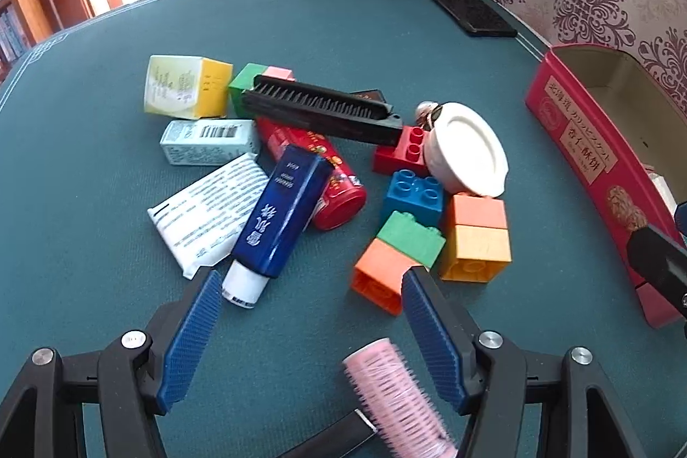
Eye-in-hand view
Suppose a caption reads 'the round white plastic lid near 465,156 appears on the right side of the red canister'. Is the caption correct?

yes

Were the photo reflected across its vertical midline, where would the round white plastic lid end up, left or right?

left

Measuring distance in pixels from the image's bottom edge, which of the red canister or the orange brick near 376,278 is farther?

the red canister

